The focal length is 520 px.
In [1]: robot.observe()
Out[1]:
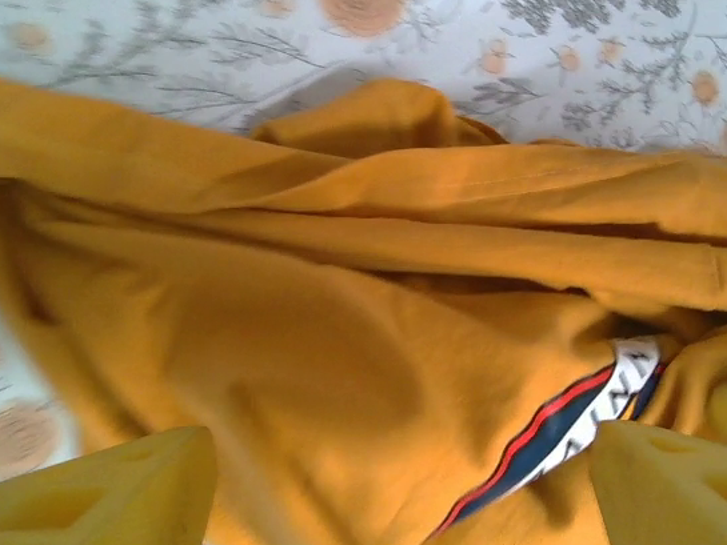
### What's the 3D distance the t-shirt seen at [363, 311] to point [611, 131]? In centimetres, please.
20.5 centimetres

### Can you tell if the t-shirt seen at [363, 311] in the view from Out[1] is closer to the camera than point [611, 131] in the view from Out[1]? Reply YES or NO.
YES

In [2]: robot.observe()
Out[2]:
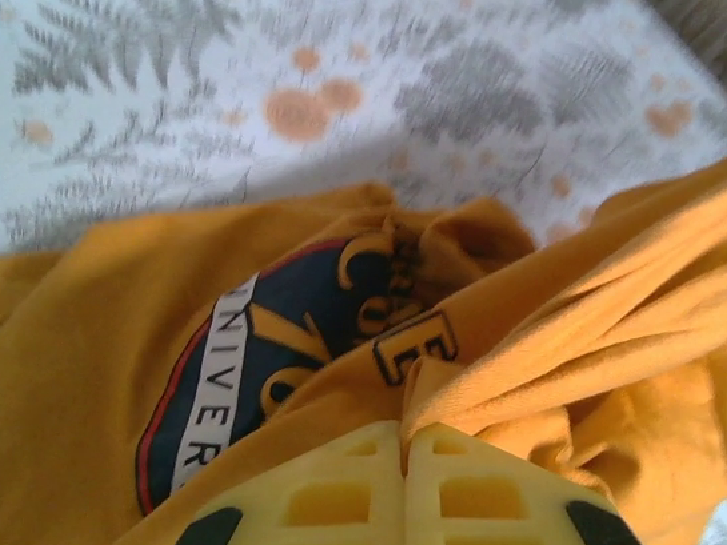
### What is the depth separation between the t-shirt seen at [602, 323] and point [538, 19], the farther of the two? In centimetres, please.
38.7 centimetres

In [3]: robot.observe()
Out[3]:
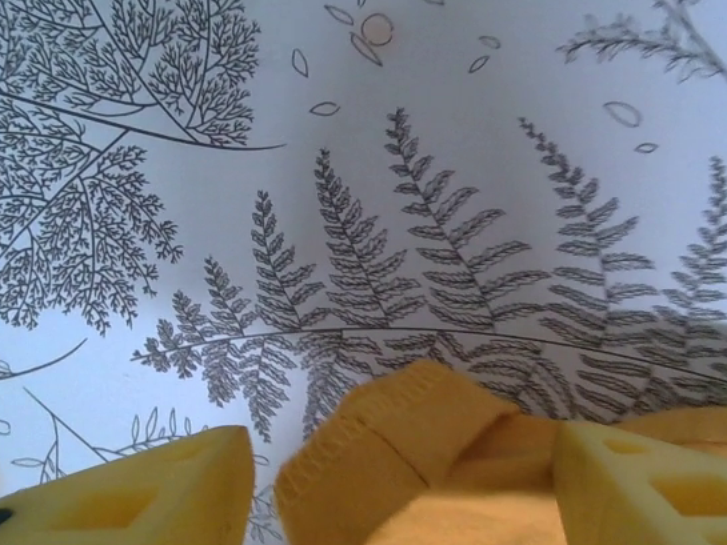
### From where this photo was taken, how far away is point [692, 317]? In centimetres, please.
11.4 centimetres

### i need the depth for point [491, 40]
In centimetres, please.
11.4 centimetres

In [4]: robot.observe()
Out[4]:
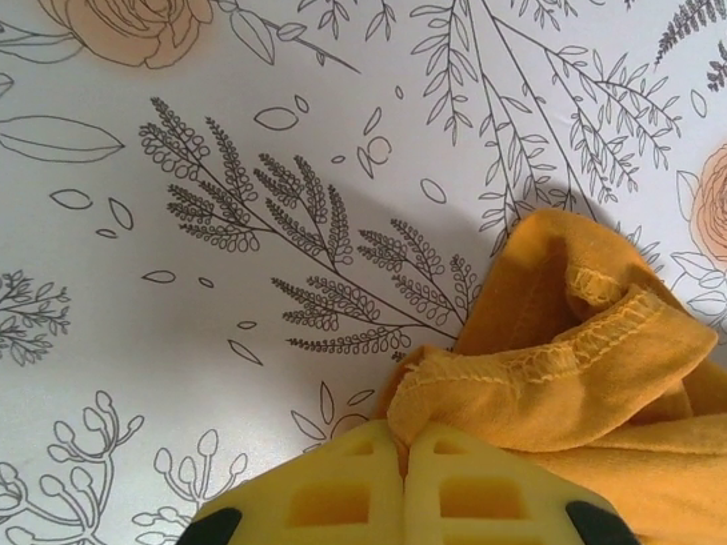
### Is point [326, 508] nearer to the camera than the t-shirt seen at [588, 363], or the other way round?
point [326, 508]

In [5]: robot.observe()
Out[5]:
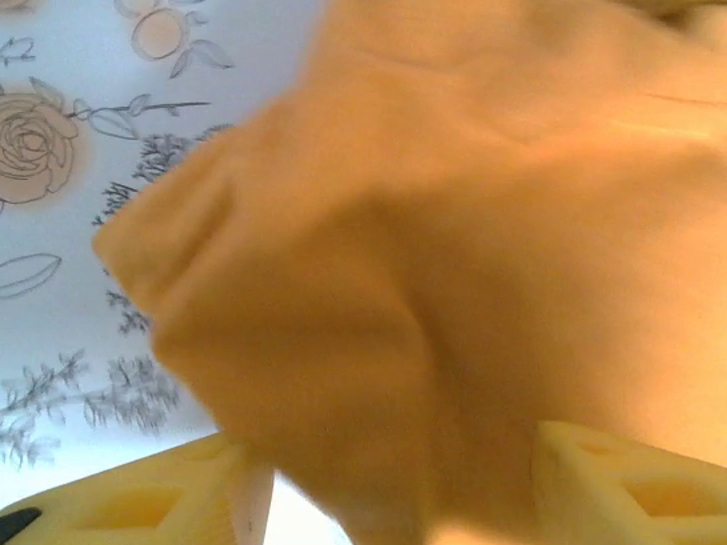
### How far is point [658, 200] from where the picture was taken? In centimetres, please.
12.1 centimetres

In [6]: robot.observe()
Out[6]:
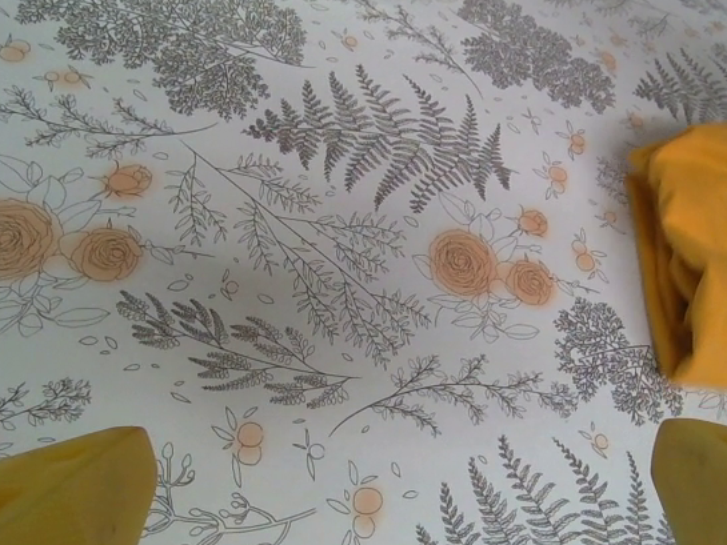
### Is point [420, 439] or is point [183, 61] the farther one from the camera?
point [183, 61]

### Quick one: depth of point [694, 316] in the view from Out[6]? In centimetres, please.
26.6 centimetres

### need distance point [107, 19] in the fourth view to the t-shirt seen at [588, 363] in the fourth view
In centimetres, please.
11.2 centimetres

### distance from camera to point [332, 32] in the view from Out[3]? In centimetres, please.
12.0 centimetres

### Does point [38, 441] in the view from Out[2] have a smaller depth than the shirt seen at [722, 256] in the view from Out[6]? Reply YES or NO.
YES

